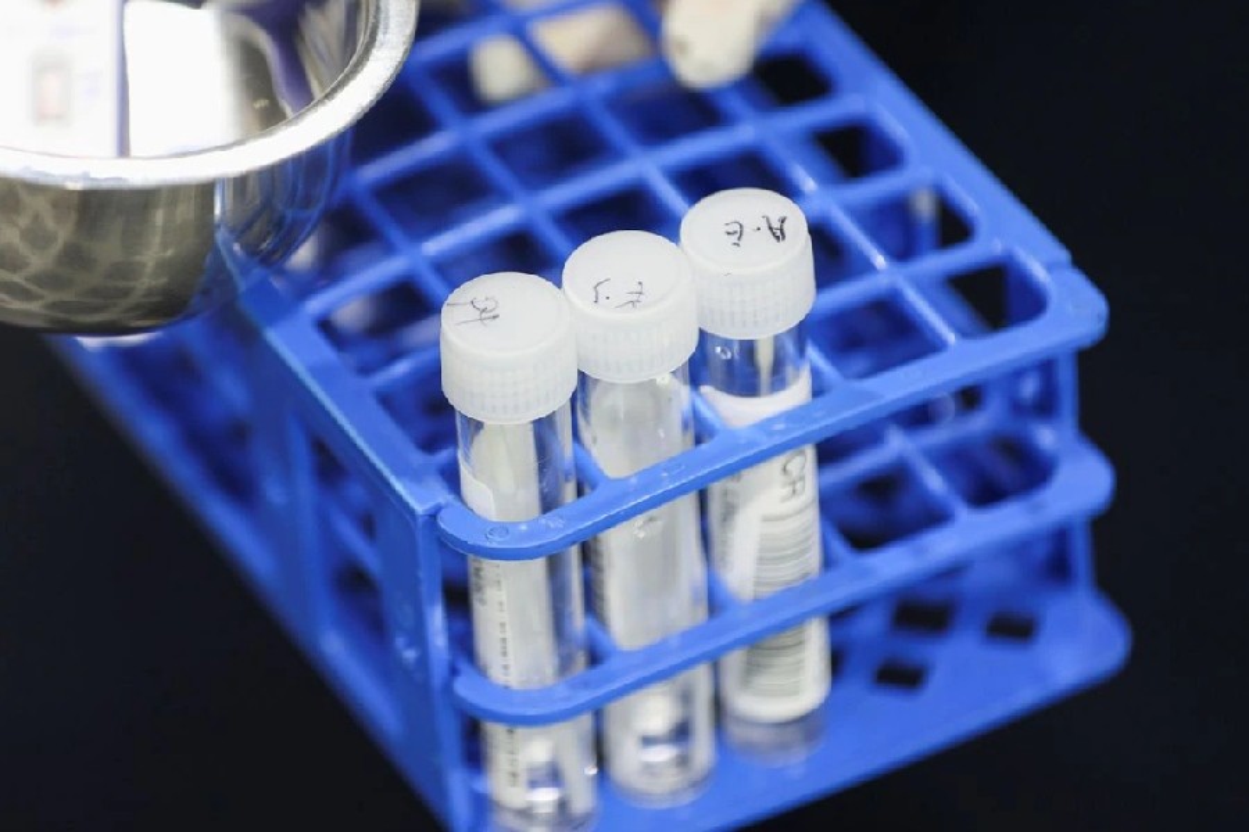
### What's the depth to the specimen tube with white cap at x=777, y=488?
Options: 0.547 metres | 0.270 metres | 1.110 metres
0.547 metres

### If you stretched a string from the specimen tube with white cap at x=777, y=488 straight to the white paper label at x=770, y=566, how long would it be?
0.013 metres

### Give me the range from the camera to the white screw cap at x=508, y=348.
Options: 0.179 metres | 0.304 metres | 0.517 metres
0.517 metres

